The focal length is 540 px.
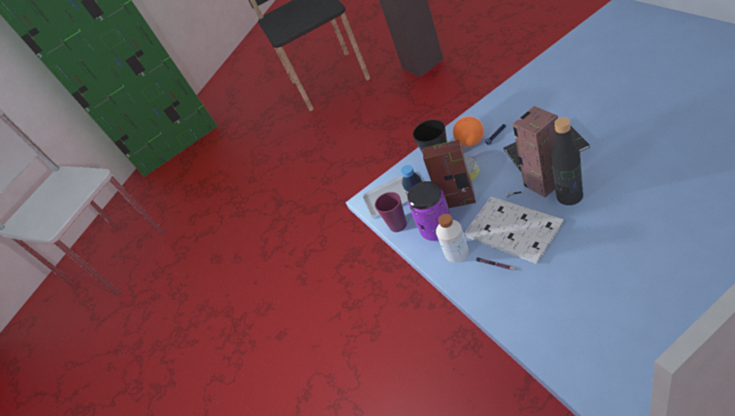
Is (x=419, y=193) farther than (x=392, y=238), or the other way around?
(x=392, y=238)

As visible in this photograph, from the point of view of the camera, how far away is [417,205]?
49.09 inches

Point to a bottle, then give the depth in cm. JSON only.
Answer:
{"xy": [452, 239], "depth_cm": 121.1}

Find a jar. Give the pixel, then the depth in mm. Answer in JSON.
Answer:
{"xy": [427, 207], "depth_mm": 1245}

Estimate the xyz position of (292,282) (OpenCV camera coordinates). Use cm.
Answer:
(-32.2, 32.2, 234.0)

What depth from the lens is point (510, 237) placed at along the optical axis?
125.3cm

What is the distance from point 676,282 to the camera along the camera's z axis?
3.495 feet

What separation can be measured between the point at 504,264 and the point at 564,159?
0.264 m

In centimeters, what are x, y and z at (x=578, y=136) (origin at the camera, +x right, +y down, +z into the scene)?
(54.0, -18.3, 139.2)

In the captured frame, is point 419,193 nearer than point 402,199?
Yes

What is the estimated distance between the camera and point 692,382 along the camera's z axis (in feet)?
2.082

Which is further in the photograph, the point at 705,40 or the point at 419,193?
the point at 705,40

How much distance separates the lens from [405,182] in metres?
1.344

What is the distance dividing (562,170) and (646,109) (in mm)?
383

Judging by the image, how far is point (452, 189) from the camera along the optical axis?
1337 millimetres

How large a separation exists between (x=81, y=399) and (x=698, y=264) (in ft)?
7.650

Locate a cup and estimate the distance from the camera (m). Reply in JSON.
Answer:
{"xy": [394, 216], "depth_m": 1.339}

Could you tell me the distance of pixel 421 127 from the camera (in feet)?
4.892

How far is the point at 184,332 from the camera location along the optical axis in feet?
7.737

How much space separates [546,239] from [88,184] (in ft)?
7.094

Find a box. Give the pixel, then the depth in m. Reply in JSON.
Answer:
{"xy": [450, 172], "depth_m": 1.296}
